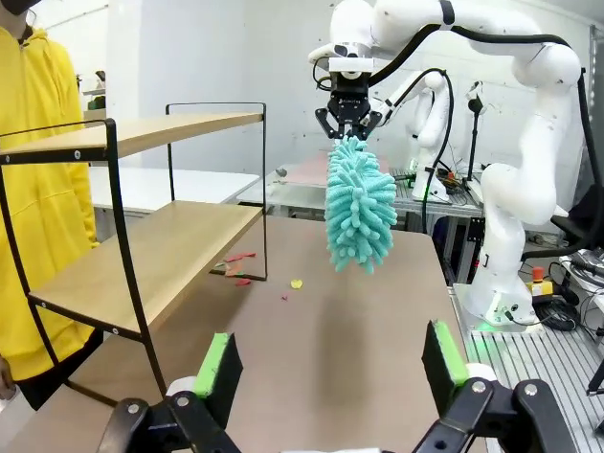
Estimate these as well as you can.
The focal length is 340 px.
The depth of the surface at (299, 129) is 3.4 meters.
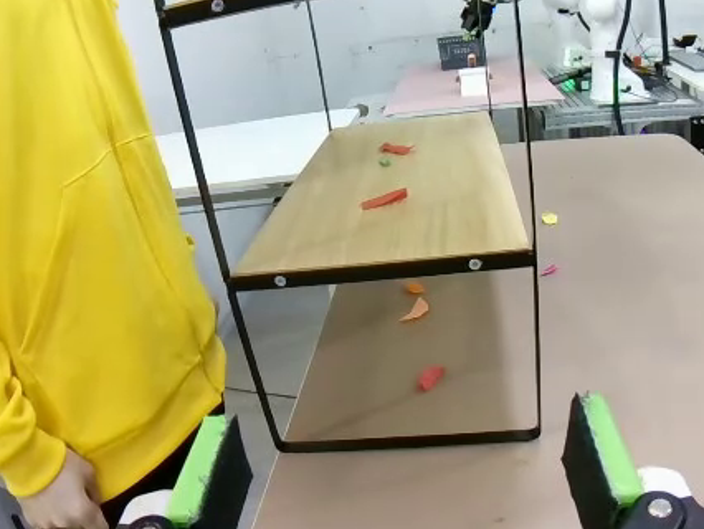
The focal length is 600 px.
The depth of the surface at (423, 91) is 2.1 meters.
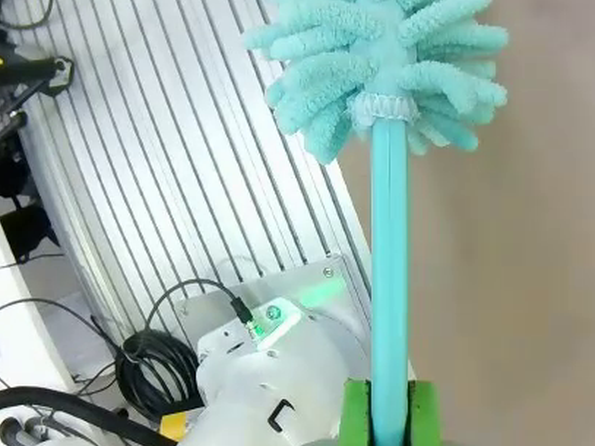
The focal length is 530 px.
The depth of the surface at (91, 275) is 0.7 meters.
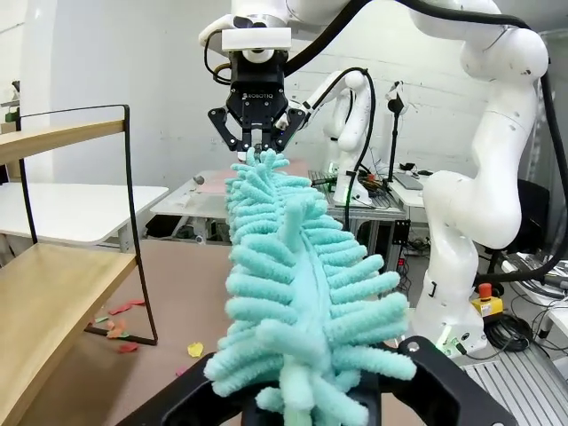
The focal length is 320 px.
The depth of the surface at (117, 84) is 1.9 meters.
